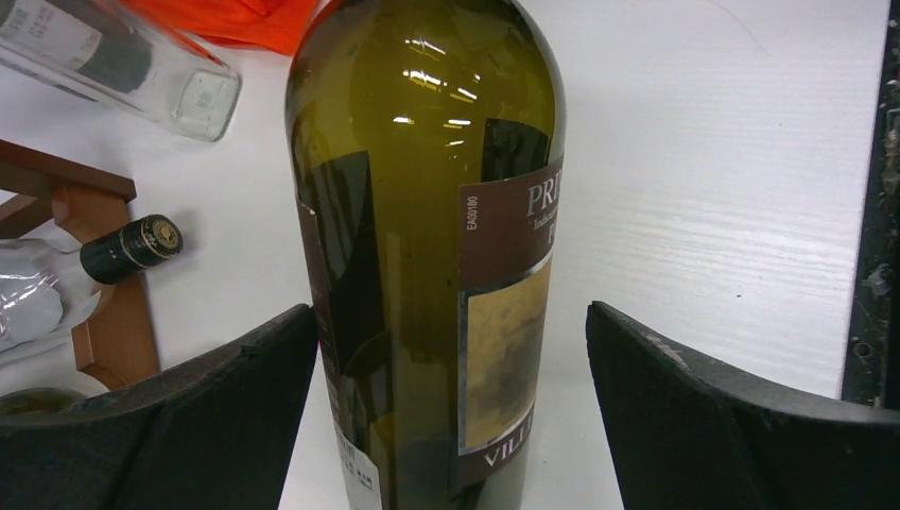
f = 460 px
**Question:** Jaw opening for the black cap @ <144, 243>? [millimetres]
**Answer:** The estimated width of the black cap @ <144, 243> is 26 mm.

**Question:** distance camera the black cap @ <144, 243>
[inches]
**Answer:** In this image, the depth of the black cap @ <144, 243> is roughly 10.4 in.

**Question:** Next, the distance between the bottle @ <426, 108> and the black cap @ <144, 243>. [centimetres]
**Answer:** The segment joining the bottle @ <426, 108> and the black cap @ <144, 243> has a length of 24.5 cm.

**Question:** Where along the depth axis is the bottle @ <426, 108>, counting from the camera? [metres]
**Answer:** The bottle @ <426, 108> appears at a camera distance of 0.094 m.

